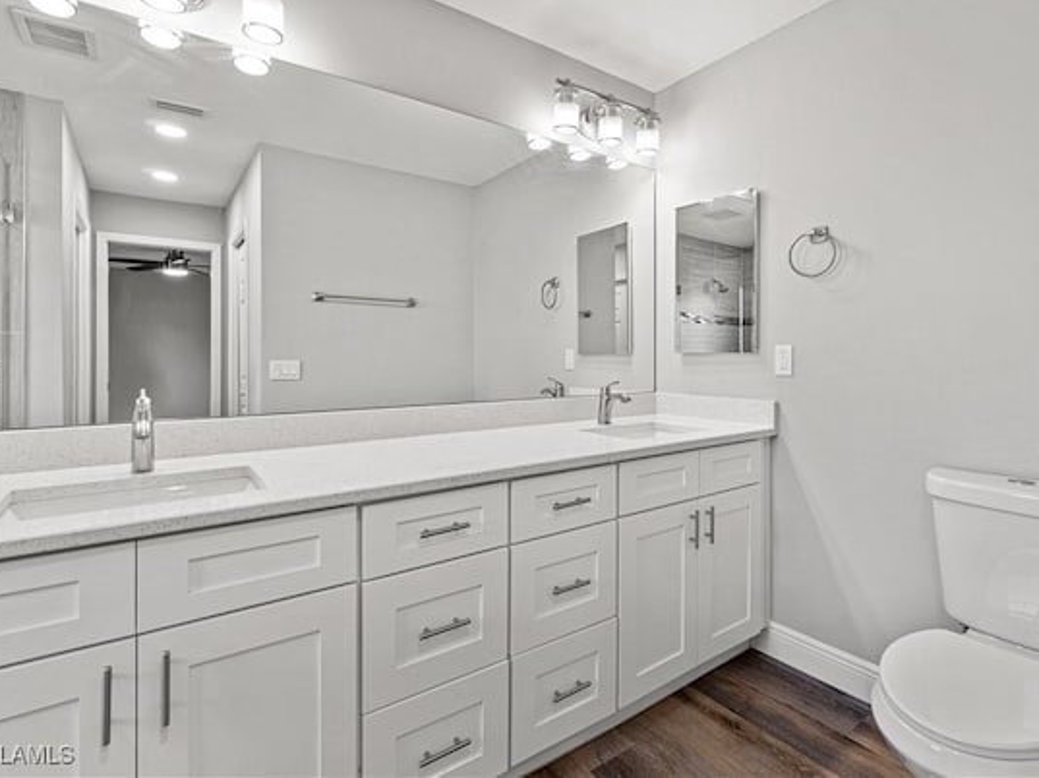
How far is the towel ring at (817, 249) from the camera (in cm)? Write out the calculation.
Endpoints: (786, 252), (841, 252)
Real size ≈ 19.4 cm
Apparent size = 841 - 786 = 55 px
Focal length ≈ 570 px
Distance from the camera = focal length × real size / apparent size = 570 × 19.4 / 55 = 201.1 cm
